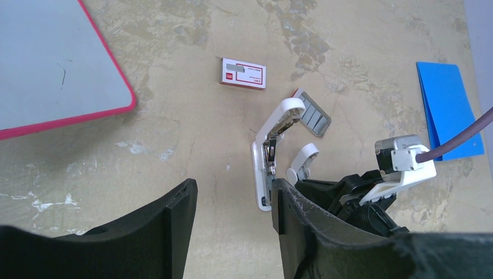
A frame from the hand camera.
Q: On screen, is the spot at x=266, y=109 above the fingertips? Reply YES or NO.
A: YES
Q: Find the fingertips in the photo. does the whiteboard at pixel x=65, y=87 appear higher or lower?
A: higher
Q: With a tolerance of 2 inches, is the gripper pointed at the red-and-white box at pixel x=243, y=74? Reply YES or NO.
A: NO
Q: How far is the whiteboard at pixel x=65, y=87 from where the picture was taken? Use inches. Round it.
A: 9 inches
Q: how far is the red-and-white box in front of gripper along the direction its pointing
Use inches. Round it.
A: 10 inches
